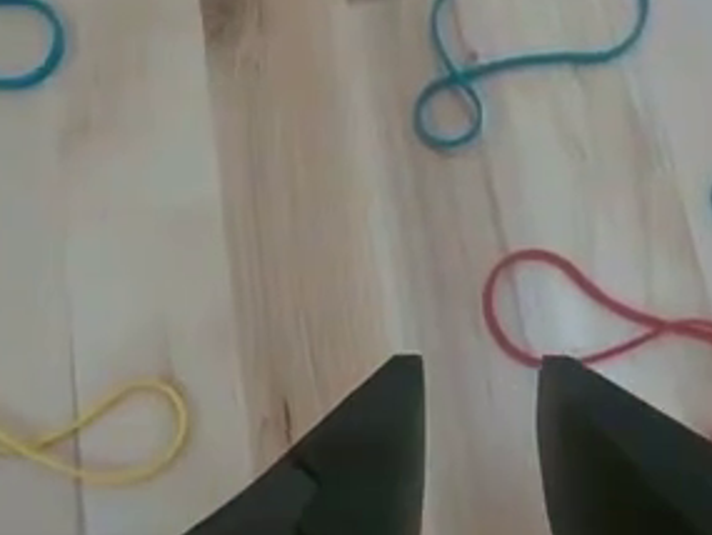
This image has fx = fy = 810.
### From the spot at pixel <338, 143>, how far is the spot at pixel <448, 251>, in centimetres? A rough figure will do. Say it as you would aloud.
four centimetres

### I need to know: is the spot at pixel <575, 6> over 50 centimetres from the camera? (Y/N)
N

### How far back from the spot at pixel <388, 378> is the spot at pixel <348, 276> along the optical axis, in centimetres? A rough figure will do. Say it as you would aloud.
thirteen centimetres

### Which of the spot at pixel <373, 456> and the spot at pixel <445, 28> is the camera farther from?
the spot at pixel <445, 28>

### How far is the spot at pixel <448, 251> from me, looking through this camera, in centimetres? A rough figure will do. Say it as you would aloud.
twenty-three centimetres

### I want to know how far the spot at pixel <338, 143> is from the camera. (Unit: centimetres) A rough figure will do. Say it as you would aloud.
twenty-three centimetres

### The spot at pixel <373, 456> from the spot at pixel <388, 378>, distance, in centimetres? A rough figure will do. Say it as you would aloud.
two centimetres

